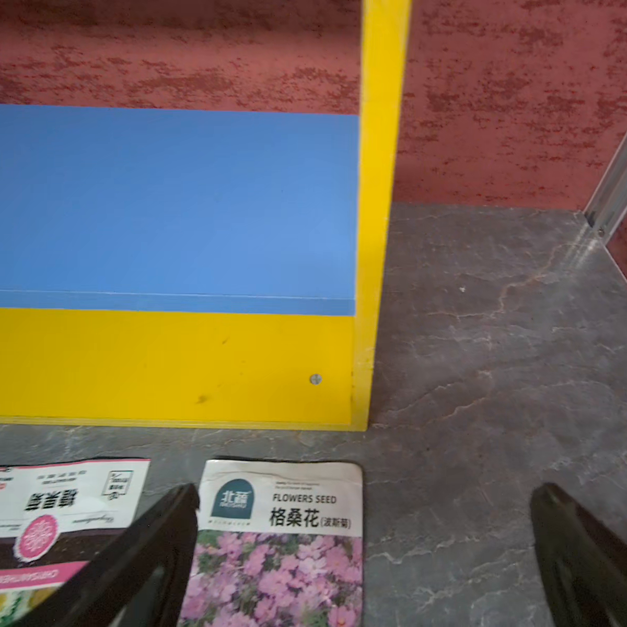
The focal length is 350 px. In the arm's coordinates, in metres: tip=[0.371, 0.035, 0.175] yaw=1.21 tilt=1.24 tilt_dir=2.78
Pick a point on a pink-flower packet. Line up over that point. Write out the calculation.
Pink-flower packet: pixel (279, 542)
Where the gripper would land: (358, 597)
Gap right in the picture: about -0.050 m
Gap up in the picture: about 0.025 m
Picture right, in the arm's axes = (cos(yaw), sin(yaw)) = (cos(1.21), sin(1.21)) = (0.353, 0.936)
Picture up, in the arm's axes = (-sin(yaw), cos(yaw)) = (-0.936, 0.353)
Move = gap right * picture right + gap up * picture up = -0.050 * (0.353, 0.936) + 0.025 * (-0.936, 0.353) = (-0.041, -0.038) m
New position = tip + move = (0.371, 0.035) + (-0.041, -0.038) = (0.330, -0.003) m
Distance to move = sqrt((-0.041)^2 + (-0.038)^2) = 0.056 m
Already lined up (within 0.02 m)? 0.056 >= 0.02, so no
